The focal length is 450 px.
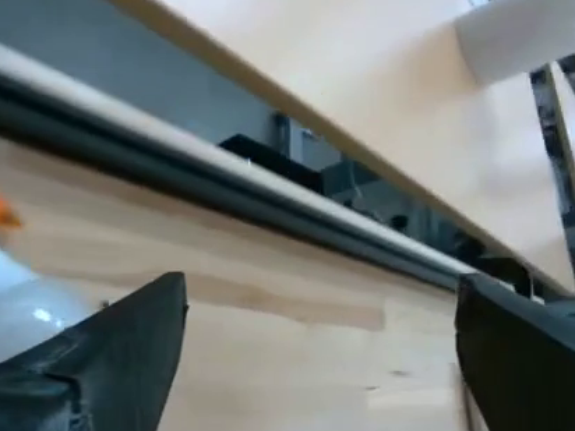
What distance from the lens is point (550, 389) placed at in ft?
0.23

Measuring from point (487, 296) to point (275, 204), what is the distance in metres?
0.23

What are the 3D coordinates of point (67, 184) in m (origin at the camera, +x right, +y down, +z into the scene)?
(-0.106, -0.015, 0.215)

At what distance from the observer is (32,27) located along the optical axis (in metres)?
0.26

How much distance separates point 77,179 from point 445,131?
60.7cm

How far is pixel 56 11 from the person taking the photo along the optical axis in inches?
11.05

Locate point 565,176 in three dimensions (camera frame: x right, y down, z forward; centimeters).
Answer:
(109.5, -15.4, 178.5)

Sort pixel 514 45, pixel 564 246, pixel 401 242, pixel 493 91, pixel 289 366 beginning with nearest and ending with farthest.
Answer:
pixel 289 366 → pixel 401 242 → pixel 514 45 → pixel 493 91 → pixel 564 246

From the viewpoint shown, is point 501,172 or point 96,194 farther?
point 501,172

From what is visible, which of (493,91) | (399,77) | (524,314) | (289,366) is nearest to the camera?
(524,314)

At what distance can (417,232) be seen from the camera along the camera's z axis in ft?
2.06

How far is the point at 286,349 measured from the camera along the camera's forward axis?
29.9 centimetres

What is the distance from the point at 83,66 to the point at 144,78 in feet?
0.16

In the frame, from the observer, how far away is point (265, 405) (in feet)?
0.90

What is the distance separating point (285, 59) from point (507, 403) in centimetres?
38.3

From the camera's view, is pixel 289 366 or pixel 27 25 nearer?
pixel 27 25

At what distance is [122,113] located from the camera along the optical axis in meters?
0.24

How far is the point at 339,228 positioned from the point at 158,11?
8.28 inches

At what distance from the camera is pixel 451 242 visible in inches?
27.88

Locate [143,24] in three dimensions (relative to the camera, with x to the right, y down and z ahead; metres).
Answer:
(-0.106, -0.141, 0.330)

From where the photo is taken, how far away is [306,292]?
0.33m

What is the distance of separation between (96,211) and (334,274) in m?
0.20
